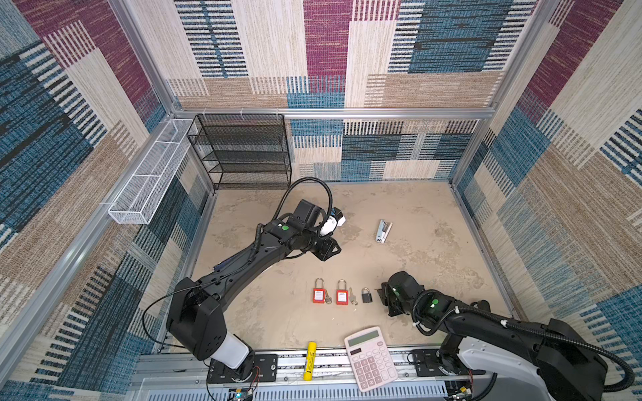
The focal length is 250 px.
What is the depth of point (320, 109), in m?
0.982
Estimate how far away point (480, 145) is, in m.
1.085
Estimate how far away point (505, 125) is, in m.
0.933
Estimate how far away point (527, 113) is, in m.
0.832
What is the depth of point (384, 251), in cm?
100.3
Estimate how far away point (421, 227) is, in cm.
106.4
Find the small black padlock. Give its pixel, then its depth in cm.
(367, 297), 88.2 cm
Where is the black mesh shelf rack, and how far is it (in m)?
(241, 151), 1.132 m
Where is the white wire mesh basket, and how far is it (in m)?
(138, 202), 0.711 m
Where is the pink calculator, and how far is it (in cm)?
(371, 356), 74.7 cm
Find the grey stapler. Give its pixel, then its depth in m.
(385, 227), 1.047 m
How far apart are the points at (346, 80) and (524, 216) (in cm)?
76.5
